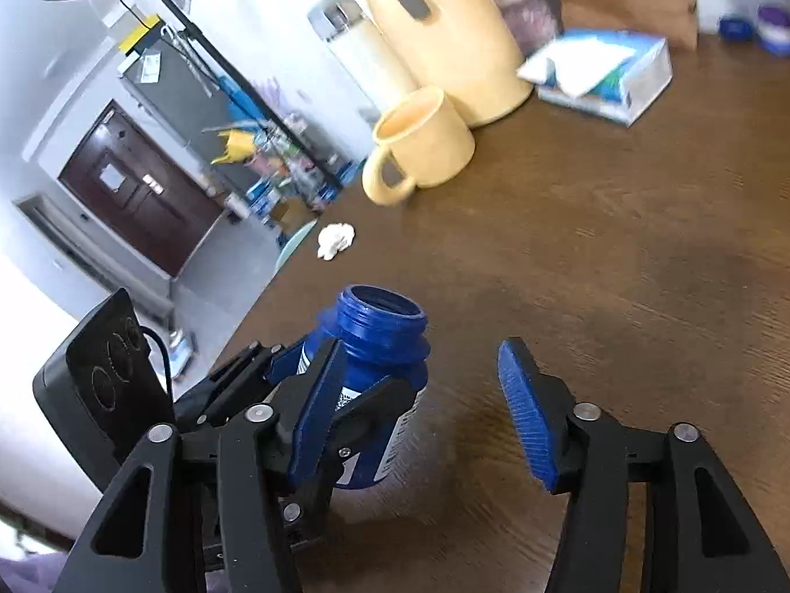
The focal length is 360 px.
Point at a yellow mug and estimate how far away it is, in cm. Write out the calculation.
Pixel: (426, 138)
Endpoints: (363, 183), (460, 116)
Size in pixels = √((460 - 363)² + (183 - 116)²) = 118 px
Physical size ≈ 12.5 cm
Distance from the camera = focal length × physical size / size in pixels = 360 × 12.5 / 118 = 38.1 cm
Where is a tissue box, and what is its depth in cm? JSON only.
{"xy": [625, 93], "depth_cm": 25.9}
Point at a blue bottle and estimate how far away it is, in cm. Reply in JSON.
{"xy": [381, 326], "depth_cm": 14.3}
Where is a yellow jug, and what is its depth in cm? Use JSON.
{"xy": [435, 12], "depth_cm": 31.1}
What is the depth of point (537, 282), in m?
0.250
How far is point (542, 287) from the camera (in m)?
0.244
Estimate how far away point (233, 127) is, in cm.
201.6
